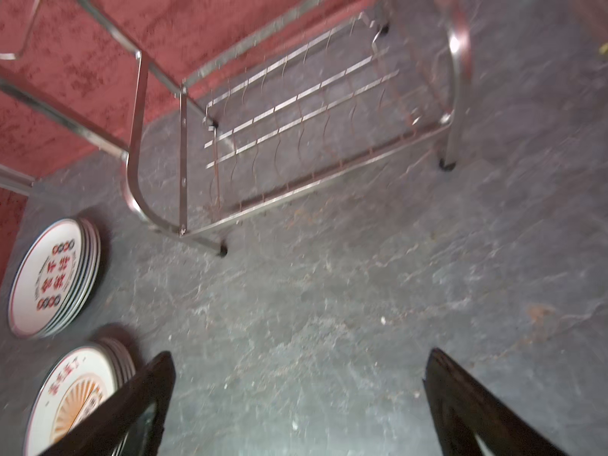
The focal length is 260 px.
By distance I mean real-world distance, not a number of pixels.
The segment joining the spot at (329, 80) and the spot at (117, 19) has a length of 14.0 inches.
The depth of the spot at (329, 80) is 15.5 inches.
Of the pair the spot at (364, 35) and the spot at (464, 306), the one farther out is the spot at (364, 35).
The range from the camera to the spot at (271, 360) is 11.9 inches.
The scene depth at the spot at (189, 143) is 18.8 inches.
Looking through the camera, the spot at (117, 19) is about 15.6 inches away.
